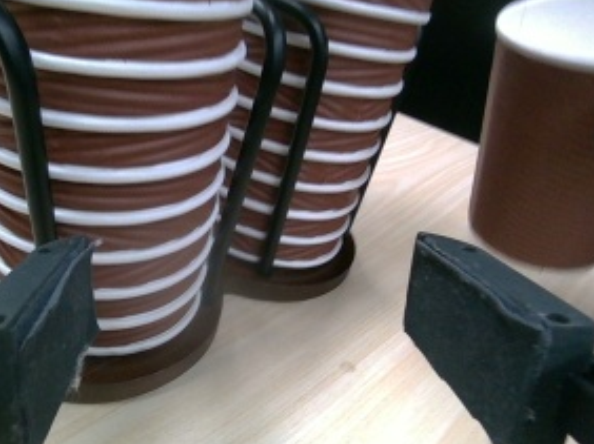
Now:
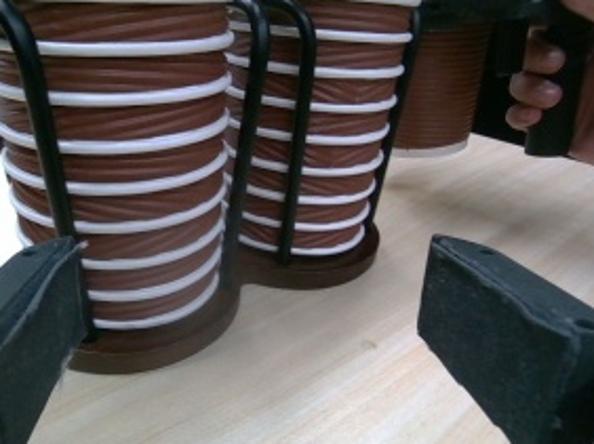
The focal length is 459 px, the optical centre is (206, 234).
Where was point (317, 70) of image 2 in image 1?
[323, 86]
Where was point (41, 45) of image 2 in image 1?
[35, 57]
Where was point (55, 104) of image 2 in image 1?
[48, 125]
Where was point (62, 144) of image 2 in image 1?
[52, 168]
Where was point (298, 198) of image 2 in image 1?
[287, 213]
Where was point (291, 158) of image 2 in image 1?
[285, 173]
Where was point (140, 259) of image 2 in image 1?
[126, 289]
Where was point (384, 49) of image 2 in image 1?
[390, 67]
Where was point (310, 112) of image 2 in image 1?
[311, 129]
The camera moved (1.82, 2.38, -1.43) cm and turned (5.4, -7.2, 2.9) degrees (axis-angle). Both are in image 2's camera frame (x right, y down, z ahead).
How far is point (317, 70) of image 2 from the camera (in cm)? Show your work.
Match in image 1: (323, 86)
Lens distortion: small
With the camera's turn undone = (323, 86) rotated by (-5.4, 7.2, -2.9) degrees = (376, 120)
Parallax in x = 376 - 317 = 59 px
Pixels from centre = 376 - 206 = 170 px
Depth = (focal length * move right - pixels from centre * move ahead) / parallax = (459 * 1.82 - 170 * (-1.43)) / 59 = (835.38 - (-243.1)) / 59 = 1078.48 / 59 = 18.3 cm
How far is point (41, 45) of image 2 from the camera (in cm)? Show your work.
Match in image 1: (35, 57)
Lens distortion: small
With the camera's turn undone = (35, 57) rotated by (-5.4, 7.2, -2.9) degrees = (95, 117)
Parallax in y = 117 - 45 = 72 px
Pixels from centre = 117 - 234 = -117 px
Depth = (focal length * move down - pixels from centre * move ahead) / parallax = (459 * 2.38 - (-117) * (-1.43)) / 72 = (1092.42 - 167.31) / 72 = 925.11 / 72 = 12.8 cm
